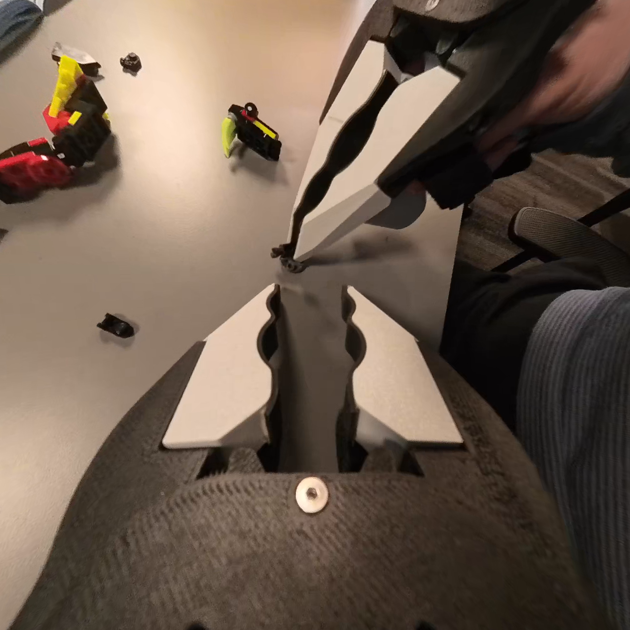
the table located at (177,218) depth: 6.3 in
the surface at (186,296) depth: 5.7 in
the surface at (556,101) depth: 4.3 in
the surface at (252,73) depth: 8.6 in
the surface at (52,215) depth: 5.6 in
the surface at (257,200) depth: 7.0 in
